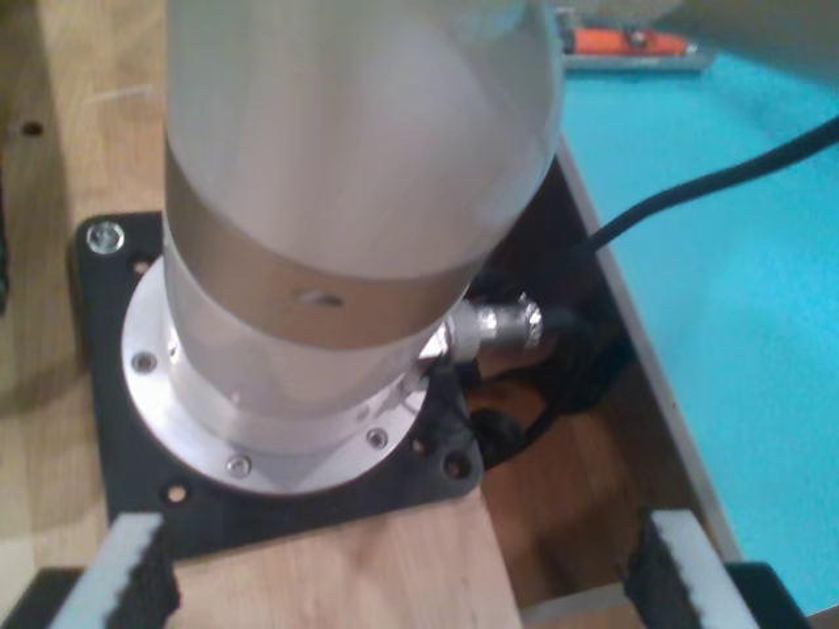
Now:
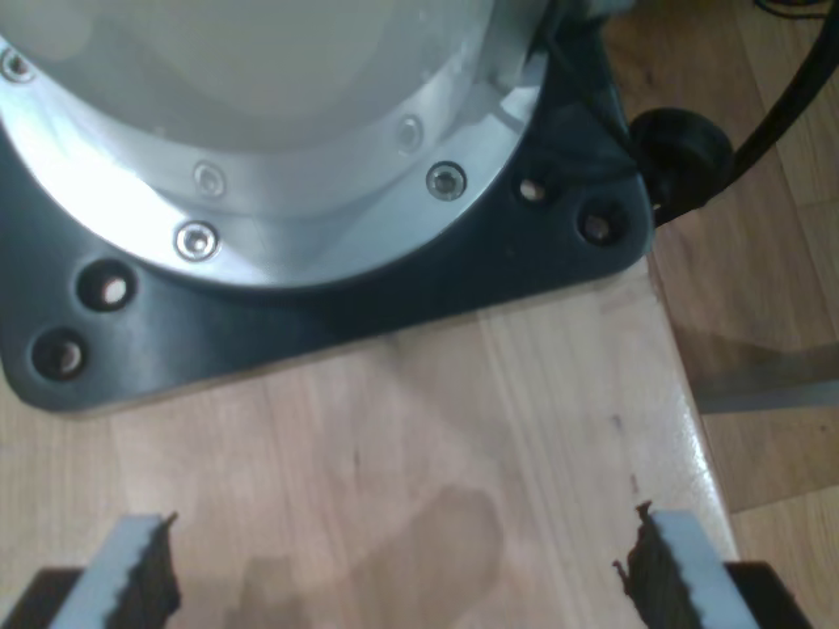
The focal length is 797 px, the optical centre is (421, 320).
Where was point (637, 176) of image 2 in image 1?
[474, 441]
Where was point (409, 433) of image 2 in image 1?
[347, 586]
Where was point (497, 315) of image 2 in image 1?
[398, 516]
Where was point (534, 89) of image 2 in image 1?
[422, 394]
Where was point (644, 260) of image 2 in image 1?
[478, 487]
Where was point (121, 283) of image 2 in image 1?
[182, 490]
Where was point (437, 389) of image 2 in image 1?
[363, 560]
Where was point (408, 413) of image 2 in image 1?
[346, 574]
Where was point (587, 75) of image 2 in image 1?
[449, 386]
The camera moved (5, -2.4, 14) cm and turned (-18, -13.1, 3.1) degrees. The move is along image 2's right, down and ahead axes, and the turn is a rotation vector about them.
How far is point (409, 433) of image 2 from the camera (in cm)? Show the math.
Same point in image 1: (347, 586)
Lens distortion: small
With the camera's turn undone = (347, 586) rotated by (18, 13.1, -3.1) degrees = (538, 325)
Shift in x = 538 - 409 = 129 px
Pixels from centre = 538 - 421 = 117 px
Depth = (focal length * move right - pixels from centre * move ahead) / shift = (797 * 5 - 117 * 14) / 129 = (3985 - 1638) / 129 = 2347 / 129 = 18.2 cm
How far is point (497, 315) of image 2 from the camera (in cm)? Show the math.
Same point in image 1: (398, 516)
Lens distortion: small
With the camera's turn undone = (398, 516) rotated by (18, 13.1, -3.1) degrees = (586, 258)
Shift in x = 586 - 497 = 89 px
Pixels from centre = 586 - 421 = 165 px
Depth = (focal length * move right - pixels from centre * move ahead) / shift = (797 * 5 - 165 * 14) / 89 = (3985 - 2310) / 89 = 1675 / 89 = 18.8 cm
